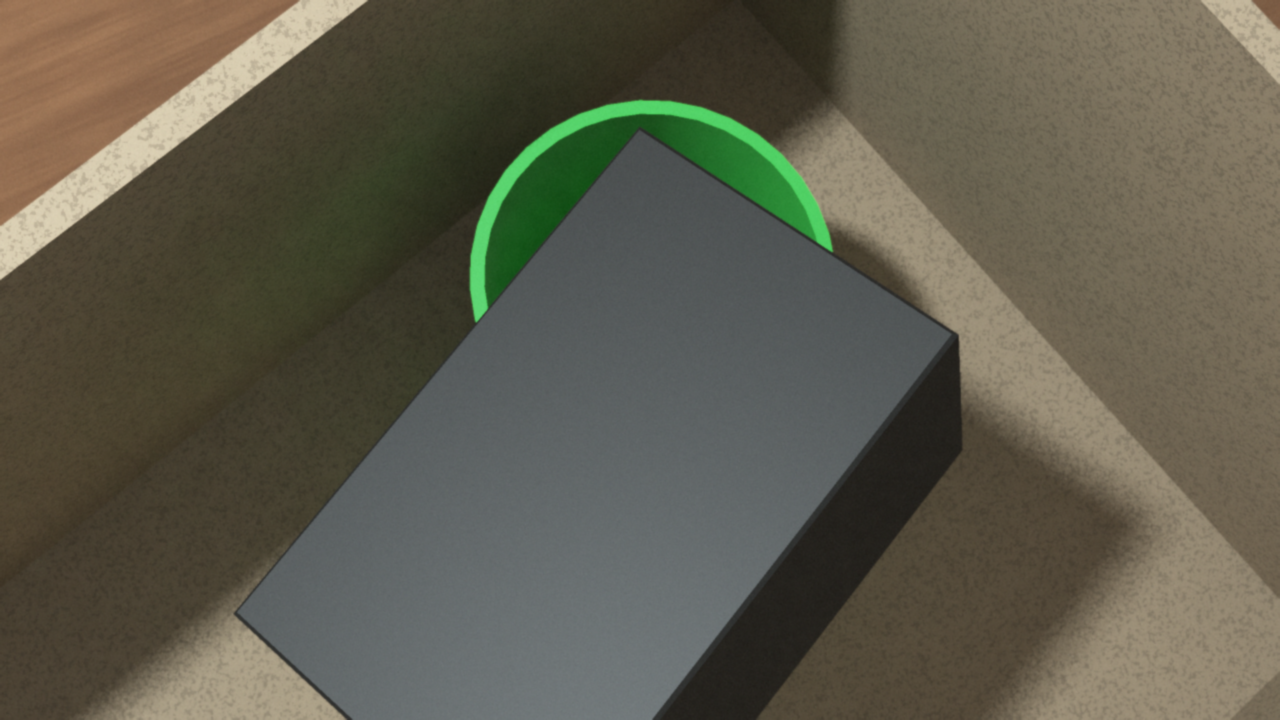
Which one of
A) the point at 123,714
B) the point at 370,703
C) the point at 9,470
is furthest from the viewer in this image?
the point at 123,714

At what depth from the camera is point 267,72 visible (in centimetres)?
25.9

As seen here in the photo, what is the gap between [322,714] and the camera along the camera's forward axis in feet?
1.320

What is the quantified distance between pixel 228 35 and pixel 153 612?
0.165 m

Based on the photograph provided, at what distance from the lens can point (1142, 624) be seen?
1.382 feet

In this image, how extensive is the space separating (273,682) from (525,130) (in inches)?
6.36

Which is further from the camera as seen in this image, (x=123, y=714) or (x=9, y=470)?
(x=123, y=714)

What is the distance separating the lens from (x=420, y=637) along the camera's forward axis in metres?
0.242

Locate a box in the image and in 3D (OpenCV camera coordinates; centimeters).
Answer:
(626, 474), at (-0.2, 1.8, 24.4)

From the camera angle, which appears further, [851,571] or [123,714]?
[123,714]

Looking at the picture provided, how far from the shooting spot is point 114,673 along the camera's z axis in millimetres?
401

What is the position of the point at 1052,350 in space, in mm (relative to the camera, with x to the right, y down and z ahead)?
(118, -3, 433)

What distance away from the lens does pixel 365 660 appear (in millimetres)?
242

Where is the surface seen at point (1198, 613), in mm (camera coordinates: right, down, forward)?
(156, 71, 423)

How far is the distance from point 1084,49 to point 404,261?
19.5 cm

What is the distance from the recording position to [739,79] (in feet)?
1.448

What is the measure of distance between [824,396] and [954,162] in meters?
0.180

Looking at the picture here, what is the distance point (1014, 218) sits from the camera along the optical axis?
39.6cm
